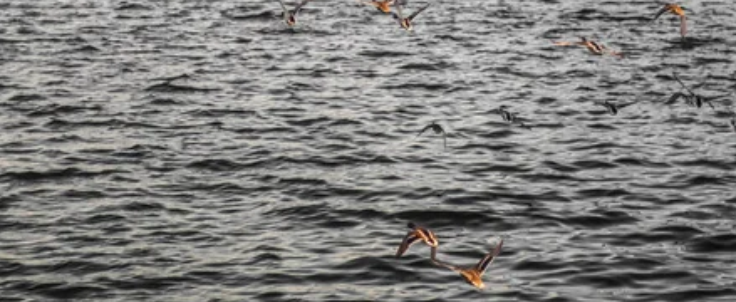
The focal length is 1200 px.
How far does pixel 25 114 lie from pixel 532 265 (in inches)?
539

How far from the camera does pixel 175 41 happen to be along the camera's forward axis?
1398 inches

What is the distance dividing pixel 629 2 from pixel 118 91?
20082 mm

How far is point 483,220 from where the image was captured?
19.7 meters

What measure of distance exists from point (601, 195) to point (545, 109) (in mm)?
6670

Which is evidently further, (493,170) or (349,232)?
(493,170)

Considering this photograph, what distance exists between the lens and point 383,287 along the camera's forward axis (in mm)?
16683

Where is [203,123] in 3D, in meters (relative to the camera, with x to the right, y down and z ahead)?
(-3.57, -0.60, 26.23)

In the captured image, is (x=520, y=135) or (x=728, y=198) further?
(x=520, y=135)

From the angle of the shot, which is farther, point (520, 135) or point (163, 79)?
point (163, 79)

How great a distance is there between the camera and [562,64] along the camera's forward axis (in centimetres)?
3204

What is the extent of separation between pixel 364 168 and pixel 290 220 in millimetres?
3582

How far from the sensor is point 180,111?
89.4 ft

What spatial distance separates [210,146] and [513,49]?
1272 centimetres

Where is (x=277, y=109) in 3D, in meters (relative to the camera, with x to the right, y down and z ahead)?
(-2.07, -0.94, 27.61)

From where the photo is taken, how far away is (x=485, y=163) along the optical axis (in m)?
23.1

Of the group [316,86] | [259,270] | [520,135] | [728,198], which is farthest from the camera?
[316,86]

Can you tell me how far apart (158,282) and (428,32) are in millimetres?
21799

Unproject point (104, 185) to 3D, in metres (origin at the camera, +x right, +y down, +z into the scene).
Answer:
(-4.70, 0.61, 21.60)

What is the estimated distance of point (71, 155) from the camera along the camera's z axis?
23.6 metres

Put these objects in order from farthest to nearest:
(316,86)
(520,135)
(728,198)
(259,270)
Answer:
1. (316,86)
2. (520,135)
3. (728,198)
4. (259,270)

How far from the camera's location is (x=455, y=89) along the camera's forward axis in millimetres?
29574

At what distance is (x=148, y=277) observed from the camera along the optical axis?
17.1 m
